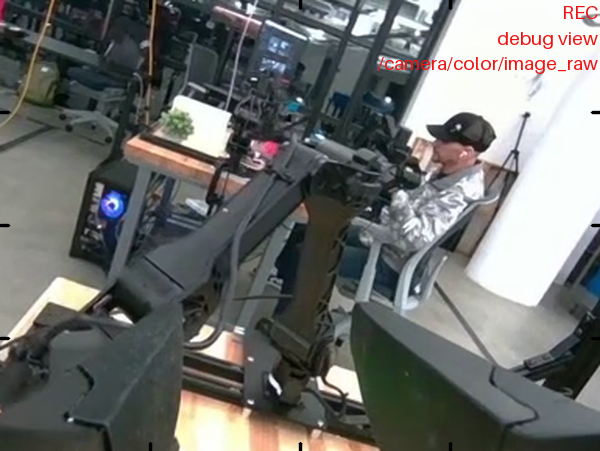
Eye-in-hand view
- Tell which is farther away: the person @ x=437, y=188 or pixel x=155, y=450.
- The person @ x=437, y=188.
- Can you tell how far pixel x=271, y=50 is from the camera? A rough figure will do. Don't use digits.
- Three hundred twenty-four centimetres.
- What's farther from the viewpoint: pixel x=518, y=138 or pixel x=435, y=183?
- Pixel x=518, y=138.
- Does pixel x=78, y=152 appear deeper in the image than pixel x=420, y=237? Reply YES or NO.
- YES.
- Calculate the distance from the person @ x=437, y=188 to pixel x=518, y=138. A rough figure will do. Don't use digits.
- Three hundred twenty-three centimetres.
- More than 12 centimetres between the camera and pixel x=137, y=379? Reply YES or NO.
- NO.
